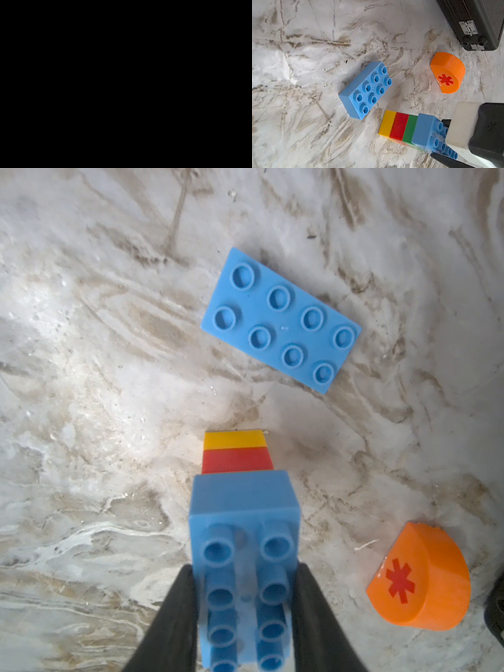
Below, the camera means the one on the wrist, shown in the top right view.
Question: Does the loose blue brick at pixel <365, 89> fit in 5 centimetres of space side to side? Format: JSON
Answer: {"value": true}

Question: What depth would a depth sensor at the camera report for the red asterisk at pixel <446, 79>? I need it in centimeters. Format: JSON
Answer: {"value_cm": 37.9}

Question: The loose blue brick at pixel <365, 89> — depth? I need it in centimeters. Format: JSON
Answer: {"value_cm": 25.2}

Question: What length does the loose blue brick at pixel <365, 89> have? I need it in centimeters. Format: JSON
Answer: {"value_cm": 6.6}

